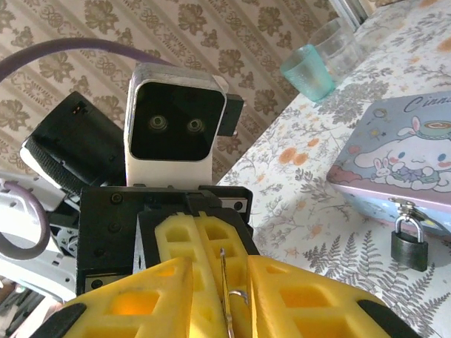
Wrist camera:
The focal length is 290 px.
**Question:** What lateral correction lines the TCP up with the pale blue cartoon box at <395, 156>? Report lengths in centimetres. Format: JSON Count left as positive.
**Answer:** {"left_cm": -17.8}

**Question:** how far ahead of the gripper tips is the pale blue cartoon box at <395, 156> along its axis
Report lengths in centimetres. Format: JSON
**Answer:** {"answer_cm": 18.8}

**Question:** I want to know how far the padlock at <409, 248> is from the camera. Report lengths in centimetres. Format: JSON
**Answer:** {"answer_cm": 26.6}

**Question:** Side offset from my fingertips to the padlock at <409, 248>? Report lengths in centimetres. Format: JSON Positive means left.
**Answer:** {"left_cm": -18.0}

